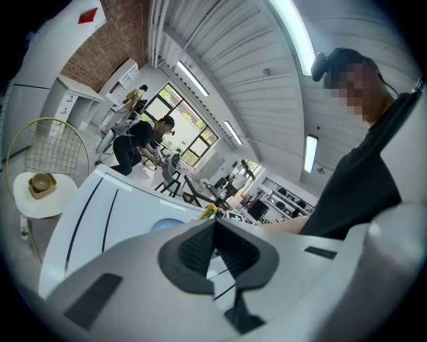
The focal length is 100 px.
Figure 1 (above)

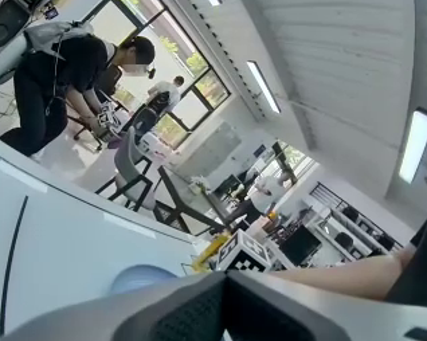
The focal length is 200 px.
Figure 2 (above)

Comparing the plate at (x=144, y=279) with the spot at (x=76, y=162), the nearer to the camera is the plate at (x=144, y=279).
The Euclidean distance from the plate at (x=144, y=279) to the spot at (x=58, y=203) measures 23 centimeters.
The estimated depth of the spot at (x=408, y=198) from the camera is 248 centimeters.
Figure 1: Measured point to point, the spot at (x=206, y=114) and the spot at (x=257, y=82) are 289 centimeters apart.
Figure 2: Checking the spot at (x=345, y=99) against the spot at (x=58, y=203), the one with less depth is the spot at (x=58, y=203).
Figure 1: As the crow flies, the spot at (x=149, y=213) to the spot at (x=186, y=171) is 402 centimeters.
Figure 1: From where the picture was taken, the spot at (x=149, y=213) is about 35 centimeters away.
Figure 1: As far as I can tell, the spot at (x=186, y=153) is 436 centimeters from the camera.
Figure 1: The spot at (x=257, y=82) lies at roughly 149 centimeters from the camera.
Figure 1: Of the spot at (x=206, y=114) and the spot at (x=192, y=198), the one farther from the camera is the spot at (x=206, y=114).
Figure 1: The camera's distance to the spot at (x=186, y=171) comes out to 426 centimeters.
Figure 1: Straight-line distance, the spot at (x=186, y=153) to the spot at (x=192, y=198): 320 centimeters.
